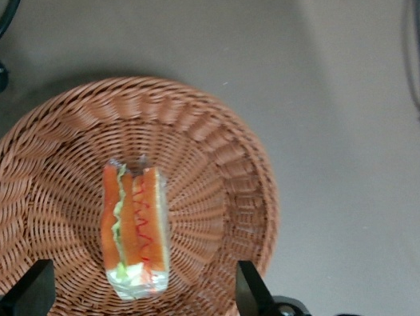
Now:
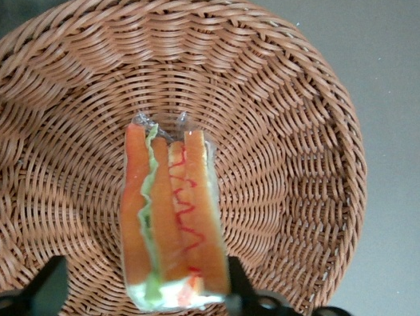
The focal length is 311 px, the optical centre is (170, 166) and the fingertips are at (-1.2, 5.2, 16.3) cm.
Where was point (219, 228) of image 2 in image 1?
[167, 234]
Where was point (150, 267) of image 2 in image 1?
[119, 259]
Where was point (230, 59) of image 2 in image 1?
[174, 116]
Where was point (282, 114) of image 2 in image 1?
[216, 150]
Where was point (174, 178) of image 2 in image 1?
[136, 203]
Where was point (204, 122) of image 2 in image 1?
[159, 159]
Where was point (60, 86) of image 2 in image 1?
[55, 142]
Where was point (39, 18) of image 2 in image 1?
[42, 106]
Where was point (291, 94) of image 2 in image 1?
[219, 137]
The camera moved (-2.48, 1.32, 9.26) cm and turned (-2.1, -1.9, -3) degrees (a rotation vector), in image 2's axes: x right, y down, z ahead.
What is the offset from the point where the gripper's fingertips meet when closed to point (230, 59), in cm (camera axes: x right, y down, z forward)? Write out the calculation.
Same point in image 1: (174, 116)
Lens distortion: small
With the camera's turn undone = (174, 116) rotated by (2.1, 1.9, 3) degrees = (187, 105)
Parallax in y = 105 − 59 = 46 px
Pixels from centre = 105 − 166 = -61 px
Depth = (focal length × move down − pixels from centre × move ahead) / parallax = (311 × 1.32 − (-61) × 9.26) / 46 = (410.52 − (-564.86)) / 46 = 975.38 / 46 = 21.2 cm
Right of the camera = (x − centre x) × depth / focal length = (230 − 170) × 21.2 / 311 = 4.1 cm
Down from the camera = (y − centre y) × depth / focal length = (59 − 166) × 21.2 / 311 = -7.3 cm
From the fingertips = (right, down, depth) − fingertips = (4.1, -7.3, 21.2) − (-1.2, 5.2, 16.3) = (5.3, -12.5, 4.9) cm
Between the fingers? no
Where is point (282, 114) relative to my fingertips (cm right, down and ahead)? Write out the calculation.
Same point in image 1: (216, 150)
Lens distortion: small
With the camera's turn undone = (216, 150) rotated by (2.1, 1.9, 3) degrees = (228, 141)
Parallax in x = 228 − 282 = -54 px
Pixels from centre = 228 − 170 = 58 px
Depth = (focal length × move right − pixels from centre × move ahead) / parallax = (311 × (-2.48) − 58 × 9.26) / (-54) = (-771.28 − 537.08) / (-54) = -1308.36 / (-54) = 24.2 cm
Right of the camera = (x − centre x) × depth / focal length = (282 − 170) × 24.2 / 311 = 8.7 cm
Down from the camera = (y − centre y) × depth / focal length = (114 − 166) × 24.2 / 311 = -4.0 cm
From the fingertips = (right, down, depth) − fingertips = (8.7, -4.0, 24.2) − (-1.2, 5.2, 16.3) = (9.9, -9.2, 7.9) cm
Between the fingers? no
